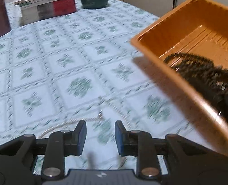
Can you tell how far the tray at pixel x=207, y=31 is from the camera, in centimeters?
31.0 cm, roughly.

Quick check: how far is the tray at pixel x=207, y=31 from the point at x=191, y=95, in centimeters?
Approximately 20.3 cm.

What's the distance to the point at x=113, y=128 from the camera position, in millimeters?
I'd estimate 218 mm.

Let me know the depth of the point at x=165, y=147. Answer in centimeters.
9.1 cm, roughly.

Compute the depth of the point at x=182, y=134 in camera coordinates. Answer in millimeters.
Looks like 208 mm.

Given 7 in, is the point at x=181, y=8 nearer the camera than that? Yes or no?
No

